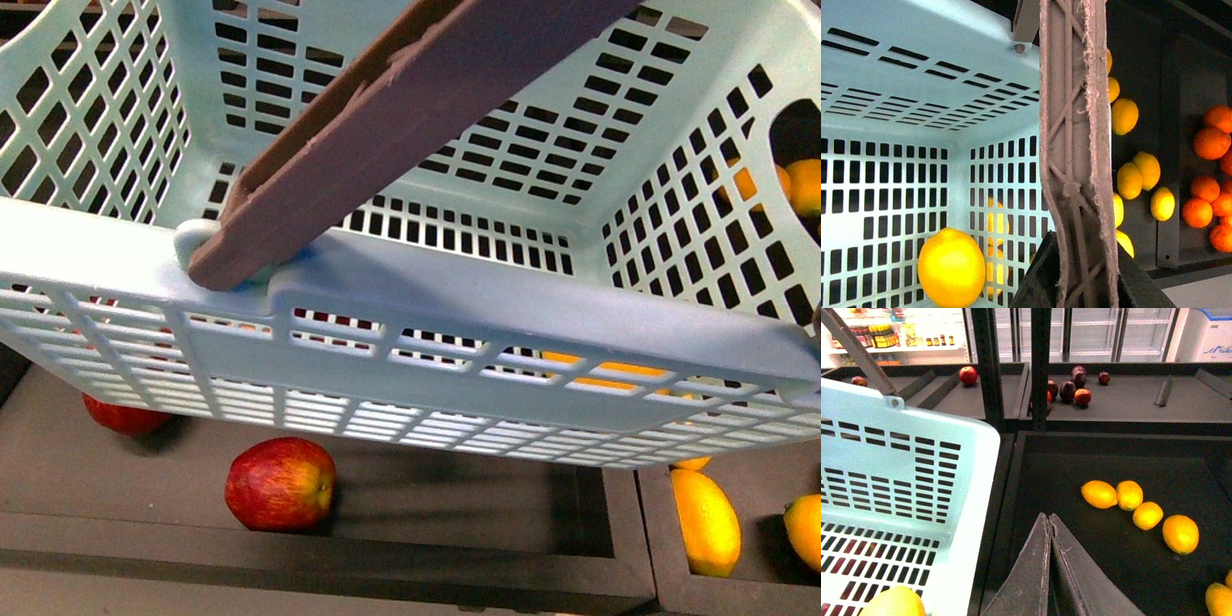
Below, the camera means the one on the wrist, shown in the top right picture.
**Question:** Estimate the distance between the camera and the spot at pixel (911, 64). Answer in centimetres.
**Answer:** 20.2 cm.

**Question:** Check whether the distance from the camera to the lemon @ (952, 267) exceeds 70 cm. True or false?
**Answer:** False.

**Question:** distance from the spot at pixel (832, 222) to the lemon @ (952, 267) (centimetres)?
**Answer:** 11.7 cm.

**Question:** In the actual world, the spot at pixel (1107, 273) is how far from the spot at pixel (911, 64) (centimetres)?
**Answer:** 17.7 cm.

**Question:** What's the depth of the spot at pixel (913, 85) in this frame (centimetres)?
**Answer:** 23.0 cm.

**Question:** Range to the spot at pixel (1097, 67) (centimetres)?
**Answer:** 7.8 cm.

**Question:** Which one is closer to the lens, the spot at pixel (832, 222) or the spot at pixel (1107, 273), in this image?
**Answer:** The spot at pixel (1107, 273).

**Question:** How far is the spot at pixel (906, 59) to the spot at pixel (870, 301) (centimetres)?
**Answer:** 24.6 cm.

